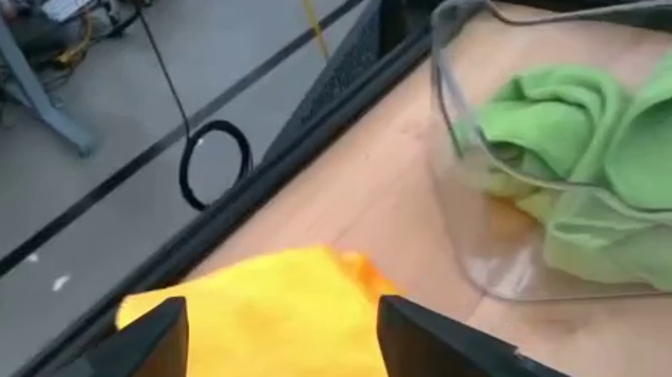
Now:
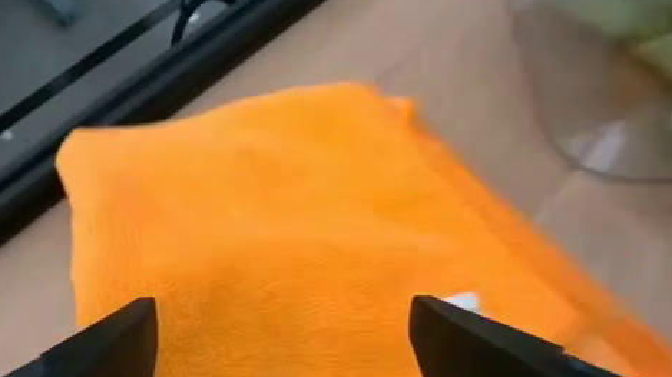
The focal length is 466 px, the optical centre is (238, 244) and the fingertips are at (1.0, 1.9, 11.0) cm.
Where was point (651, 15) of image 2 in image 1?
[516, 187]
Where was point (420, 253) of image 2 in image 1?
[371, 367]
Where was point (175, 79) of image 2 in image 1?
[199, 243]
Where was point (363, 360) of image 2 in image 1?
out of view
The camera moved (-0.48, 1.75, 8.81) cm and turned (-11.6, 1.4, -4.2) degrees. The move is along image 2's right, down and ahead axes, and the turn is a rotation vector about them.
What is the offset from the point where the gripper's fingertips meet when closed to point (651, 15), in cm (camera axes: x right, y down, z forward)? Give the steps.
Match in image 1: (516, 187)
Lens distortion: small
Corrected for the turn = (516, 187) rotated by (11.6, -1.4, 4.2) degrees = (519, 110)
Disparity in x = 519 − 651 = -132 px
Pixels from centre = 519 − 238 = 281 px
Depth = (focal length × move right − pixels from centre × move ahead) / disparity = (466 × (-0.48) − 281 × 8.81) / (-132) = (-223.68 − 2475.61) / (-132) = -2699.29 / (-132) = 20.4 cm
Right of the camera ≈ 18.3 cm
Down from the camera ≈ -10.2 cm
Offset = (right, down, depth) − fingertips = (18.3, -10.2, 20.4) − (1.0, 1.9, 11.0) = (17.3, -12.1, 9.4) cm
Between the fingers? no
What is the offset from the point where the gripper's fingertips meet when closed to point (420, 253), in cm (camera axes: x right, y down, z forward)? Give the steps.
Match in image 1: (371, 367)
Lens distortion: small
Corrected for the turn = (371, 367) rotated by (11.6, -1.4, 4.2) degrees = (349, 278)
Disparity in x = 349 − 420 = -71 px
Pixels from centre = 349 − 238 = 111 px
Depth = (focal length × move right − pixels from centre × move ahead) / disparity = (466 × (-0.48) − 111 × 8.81) / (-71) = (-223.68 − 977.91) / (-71) = -1201.59 / (-71) = 16.9 cm
Right of the camera = (x − centre x) × depth / focal length = (420 − 238) × 16.9 / 466 = 6.6 cm
Down from the camera = (y − centre y) × depth / focal length = (253 − 244) × 16.9 / 466 = 0.3 cm
Offset = (right, down, depth) − fingertips = (6.6, 0.3, 16.9) − (1.0, 1.9, 11.0) = (5.6, -1.6, 5.9) cm
Between the fingers? no
